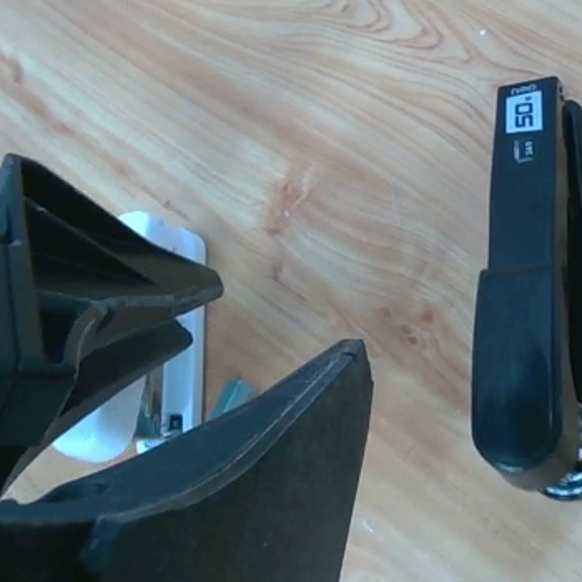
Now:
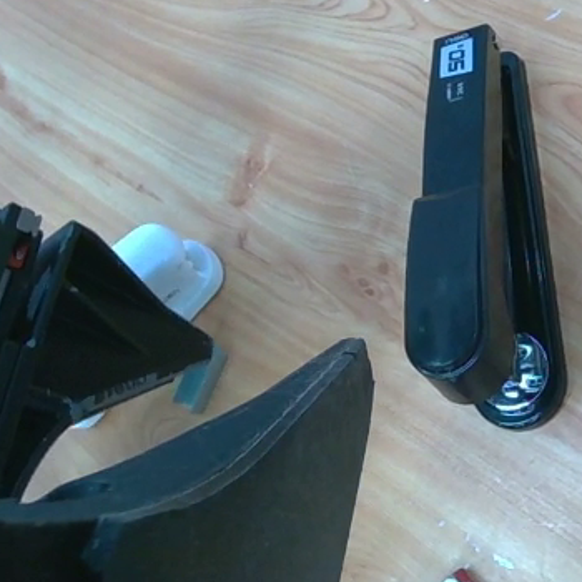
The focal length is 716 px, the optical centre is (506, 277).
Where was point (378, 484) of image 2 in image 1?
[415, 542]
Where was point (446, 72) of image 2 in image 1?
[513, 127]
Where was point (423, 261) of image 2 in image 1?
[492, 343]
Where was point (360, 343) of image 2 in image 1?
on the gripper
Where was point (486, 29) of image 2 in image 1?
[554, 81]
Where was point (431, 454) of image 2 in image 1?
[473, 517]
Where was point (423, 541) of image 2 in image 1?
out of view
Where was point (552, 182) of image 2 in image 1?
out of view
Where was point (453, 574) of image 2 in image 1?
out of view
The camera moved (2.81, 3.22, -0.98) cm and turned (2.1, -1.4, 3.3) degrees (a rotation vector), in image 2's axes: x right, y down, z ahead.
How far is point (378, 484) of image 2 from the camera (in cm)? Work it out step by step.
In image 1: (415, 542)
Lens distortion: small
Corrected for the turn = (415, 542) rotated by (-2.1, 1.4, -3.3) degrees = (448, 576)
Shift in y = 576 - 484 = 92 px
Pixels from centre = 576 - 277 = 299 px
Depth = (focal length * move down - pixels from centre * move ahead) / shift = (716 * 3.22 - 299 * (-0.98)) / 92 = (2305.52 - (-293.02)) / 92 = 2598.54 / 92 = 28.2 cm
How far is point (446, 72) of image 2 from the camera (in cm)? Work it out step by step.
In image 1: (513, 127)
Lens distortion: small
Corrected for the turn = (513, 127) rotated by (-2.1, 1.4, -3.3) degrees = (523, 153)
Shift in y = 153 - 72 = 81 px
Pixels from centre = 153 - 277 = -124 px
Depth = (focal length * move down - pixels from centre * move ahead) / shift = (716 * 3.22 - (-124) * (-0.98)) / 81 = (2305.52 - 121.52) / 81 = 2184 / 81 = 27.0 cm
